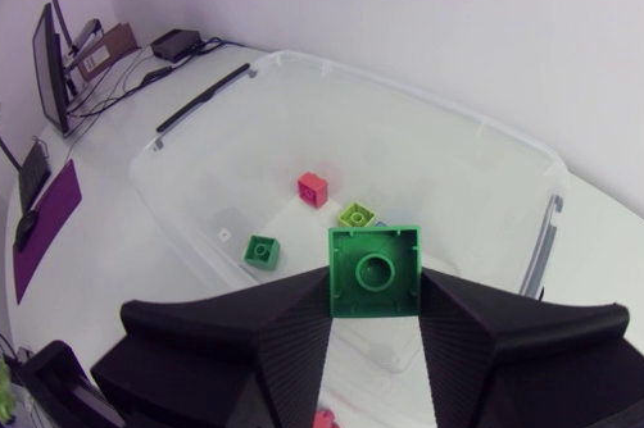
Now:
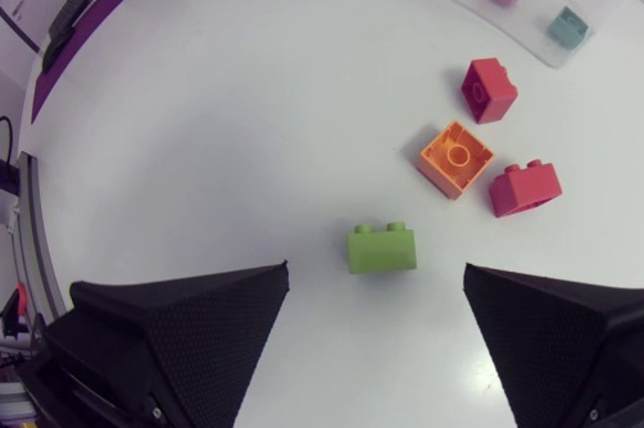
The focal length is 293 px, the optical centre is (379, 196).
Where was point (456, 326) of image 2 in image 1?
out of view
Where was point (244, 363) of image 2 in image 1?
on the gripper
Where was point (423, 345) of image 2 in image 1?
out of view
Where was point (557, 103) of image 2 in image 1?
[394, 412]
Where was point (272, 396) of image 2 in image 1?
out of view
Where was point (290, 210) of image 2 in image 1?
out of view
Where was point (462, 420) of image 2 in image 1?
out of view
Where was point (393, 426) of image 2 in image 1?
out of view
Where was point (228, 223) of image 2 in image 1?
out of view
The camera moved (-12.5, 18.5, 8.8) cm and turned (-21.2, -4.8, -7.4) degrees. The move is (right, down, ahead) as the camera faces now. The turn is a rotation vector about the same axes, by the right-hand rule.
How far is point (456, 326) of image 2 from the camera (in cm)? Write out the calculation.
Same point in image 1: out of view, so can't triangulate
Depth by eye: about 15.3 cm
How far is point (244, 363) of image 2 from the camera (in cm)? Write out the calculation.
Same point in image 1: it moves with the camera, so can't triangulate
Depth by eye: about 6.9 cm
